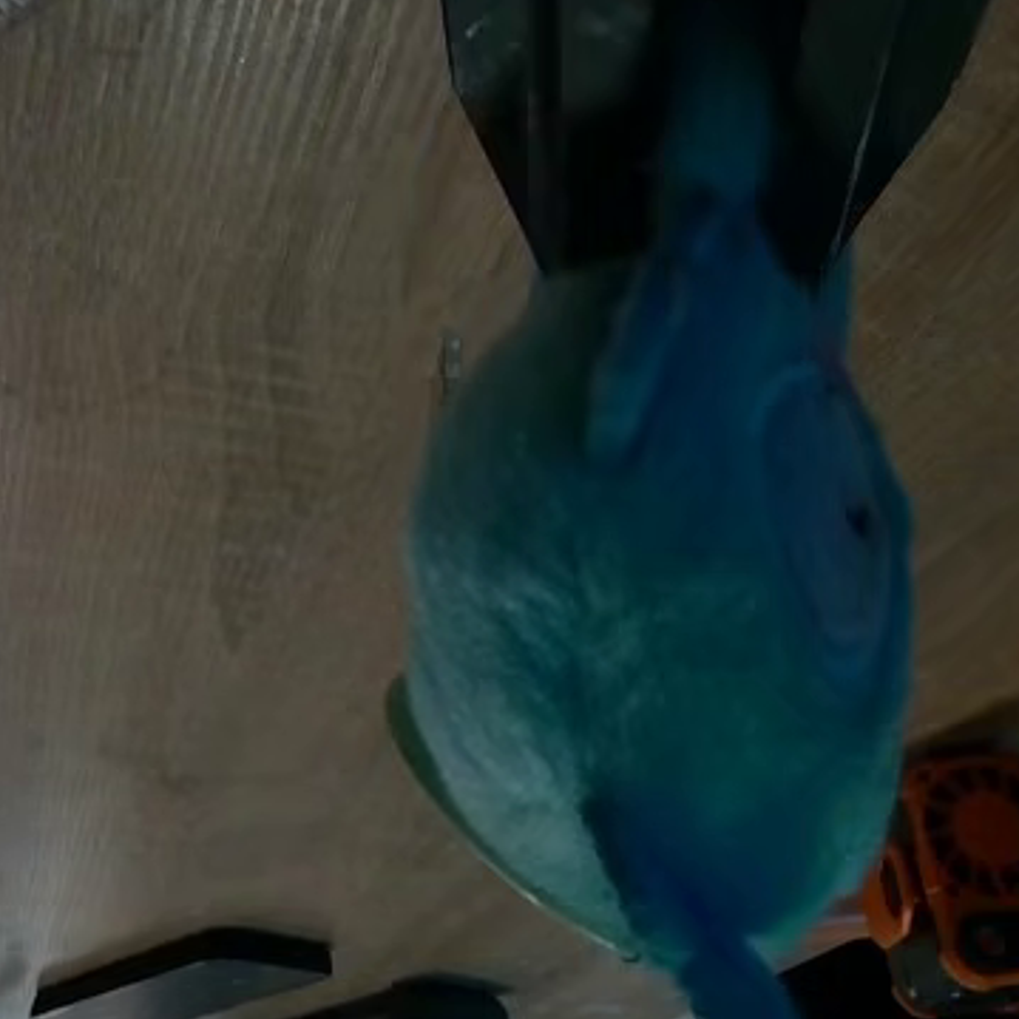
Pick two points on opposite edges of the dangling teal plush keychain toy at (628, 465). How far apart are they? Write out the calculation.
Real size ≈ 3.6 cm
Edge pixels: (431, 444), (903, 496)
Apparent size = √((903 - 431)² + (496 - 444)²) = 475 px
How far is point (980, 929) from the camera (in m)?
0.375
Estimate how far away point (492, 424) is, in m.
0.076
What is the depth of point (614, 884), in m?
0.072
